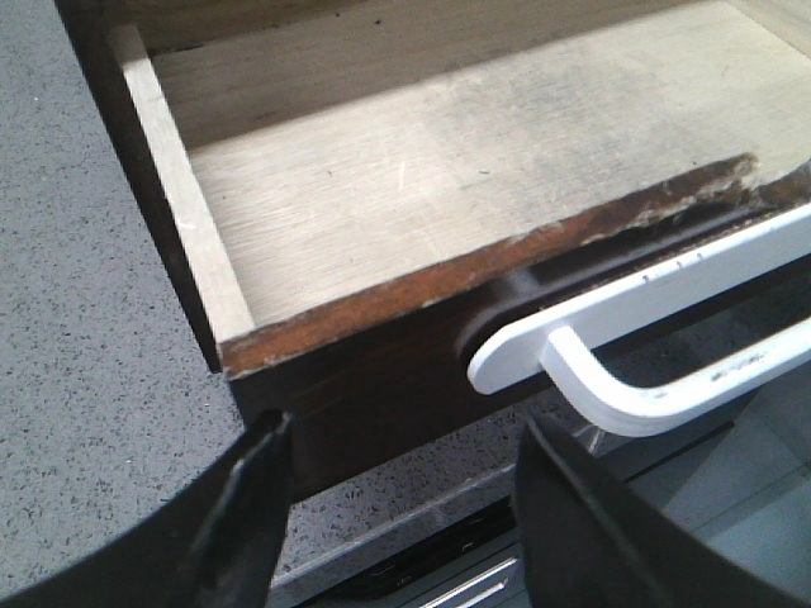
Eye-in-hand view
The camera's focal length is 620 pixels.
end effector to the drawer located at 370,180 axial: 0.16 meters
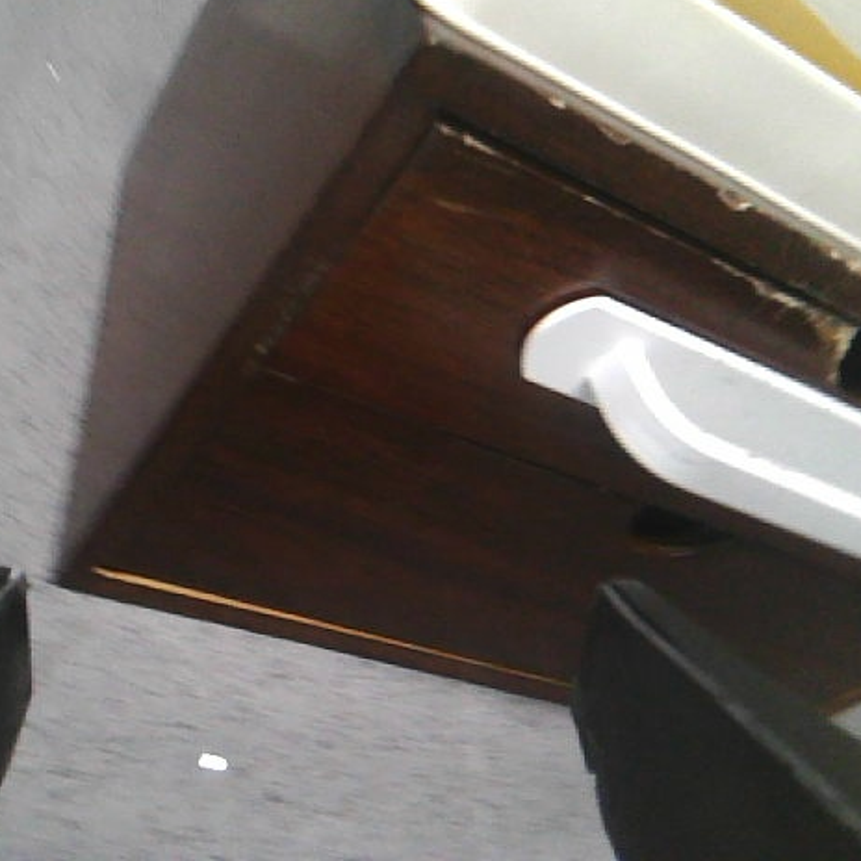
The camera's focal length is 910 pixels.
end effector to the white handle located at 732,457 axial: 0.11 meters
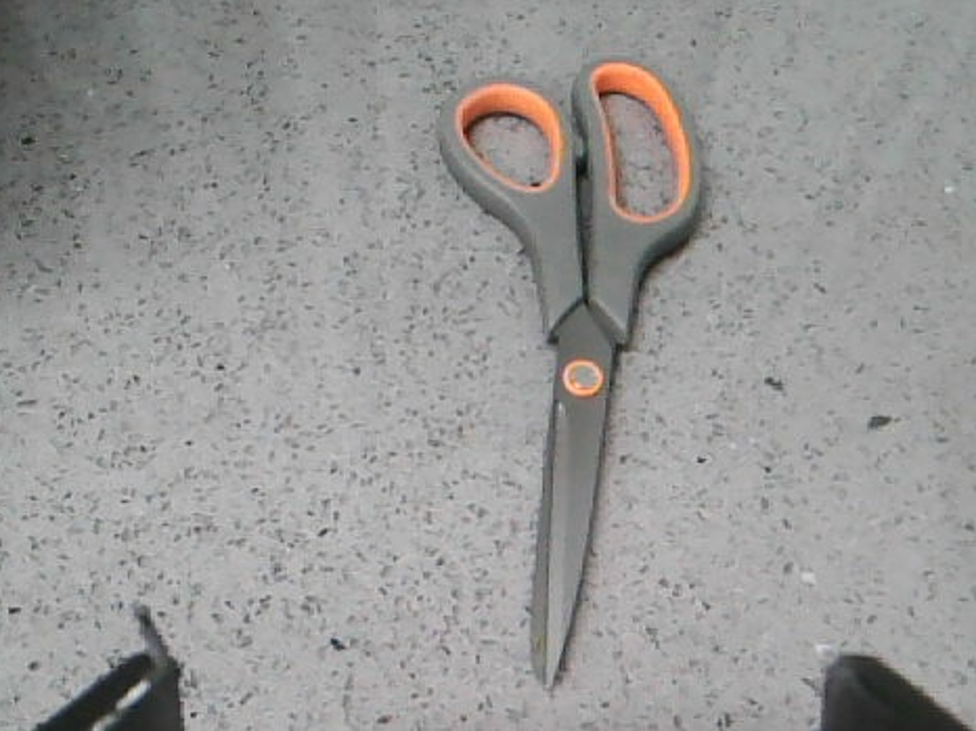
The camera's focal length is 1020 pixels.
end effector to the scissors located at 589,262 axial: 0.19 meters
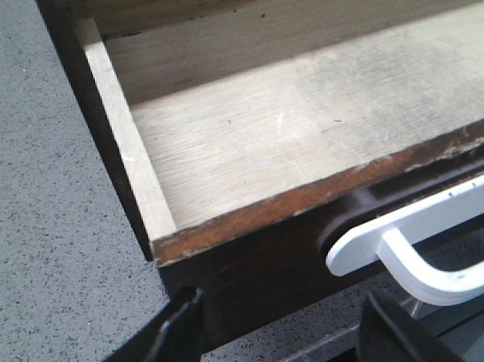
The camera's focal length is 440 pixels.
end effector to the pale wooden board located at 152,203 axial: 0.04 meters
